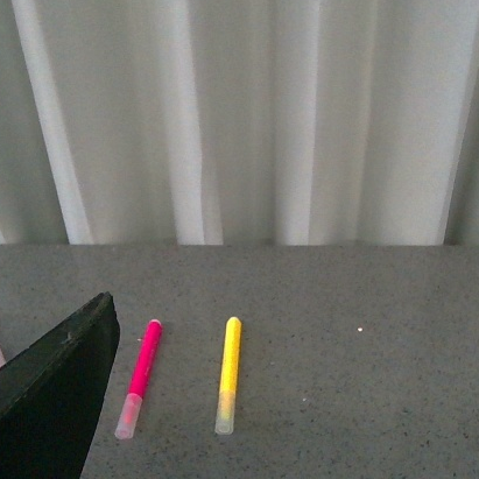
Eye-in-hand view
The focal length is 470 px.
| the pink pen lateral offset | 12 centimeters left. |
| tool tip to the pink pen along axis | 21 centimeters. |
